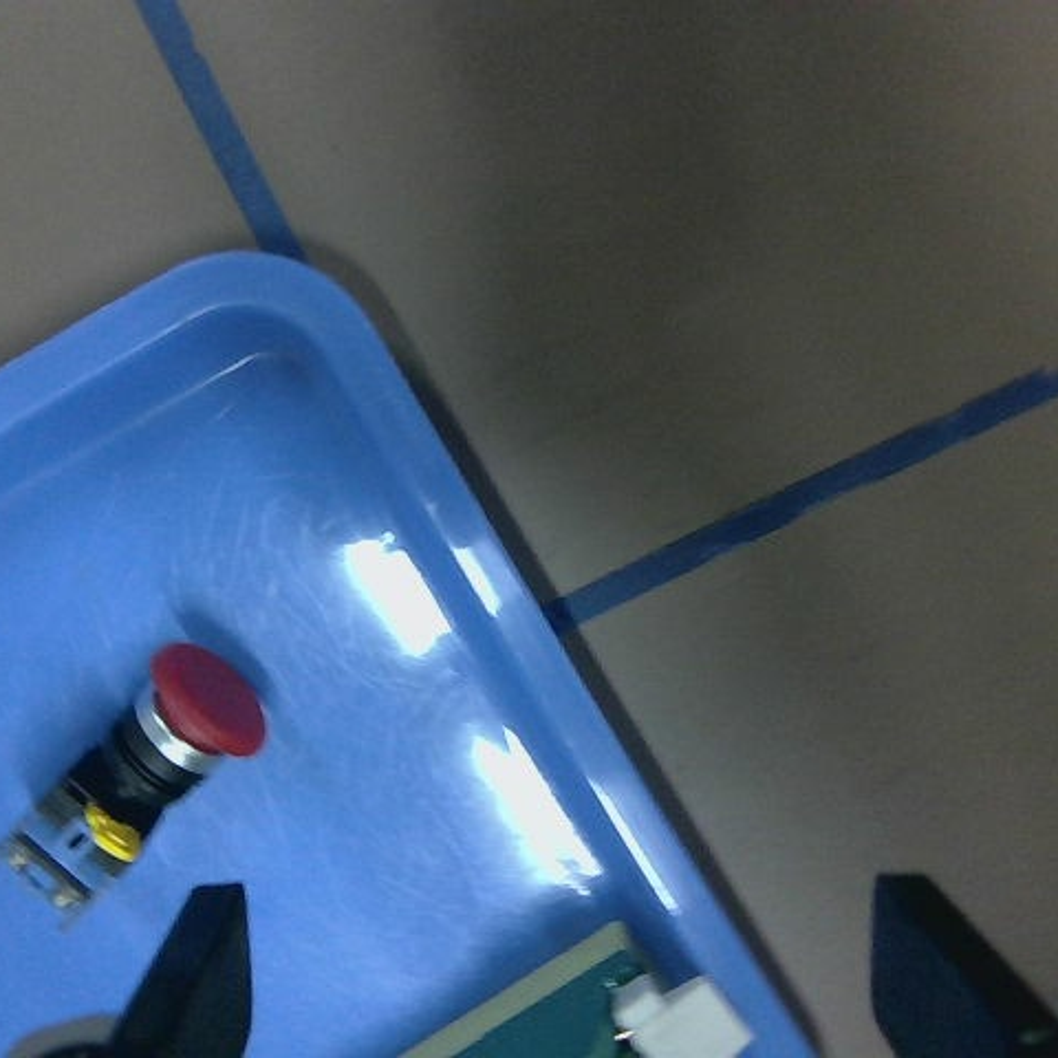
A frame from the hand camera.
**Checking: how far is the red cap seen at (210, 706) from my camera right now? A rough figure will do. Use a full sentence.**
The red cap seen at (210, 706) appears at a camera distance of 27 cm.

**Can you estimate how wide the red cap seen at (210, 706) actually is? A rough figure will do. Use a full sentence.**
The red cap seen at (210, 706) is approximately 4 cm in width.

